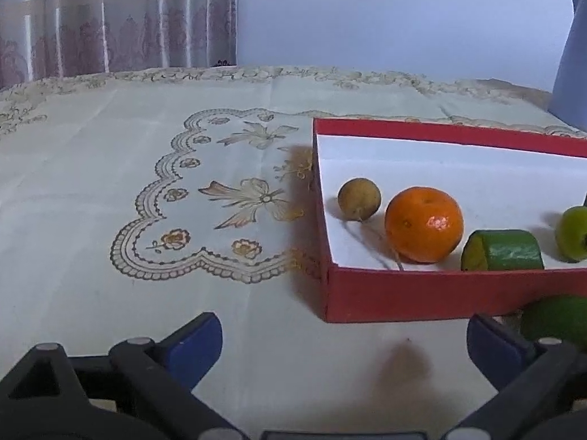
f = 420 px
1. If the red-rimmed white tray at x=506, y=180 were dragged vertically to the bottom of the photo, would the bottom-left quarter contain it?
no
2. To centre the red-rimmed white tray at x=506, y=180 in a zoomed-in view, which direction should the image itself be dragged, right or left?
left
